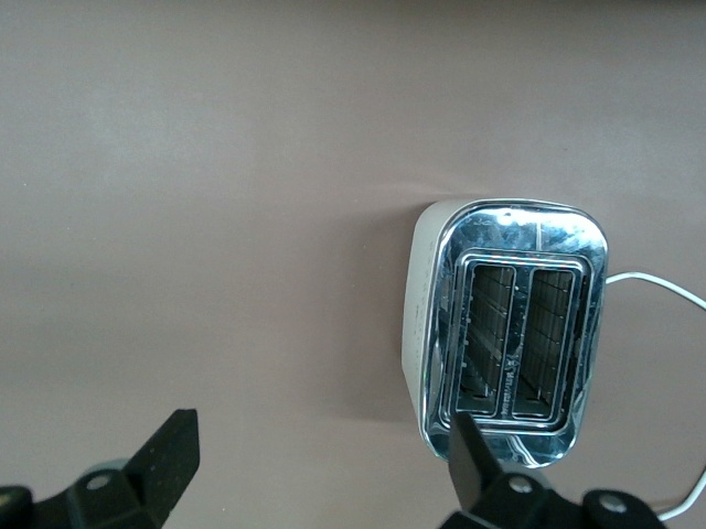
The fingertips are 385 mm off the work surface.
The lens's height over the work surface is 538 mm.
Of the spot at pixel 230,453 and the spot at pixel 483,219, the spot at pixel 230,453 is lower.
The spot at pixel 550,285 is 143 mm above the work surface.
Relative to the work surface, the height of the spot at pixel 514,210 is 178 mm.
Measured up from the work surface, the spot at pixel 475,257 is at 180 mm.
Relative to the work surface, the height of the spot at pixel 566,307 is 171 mm.
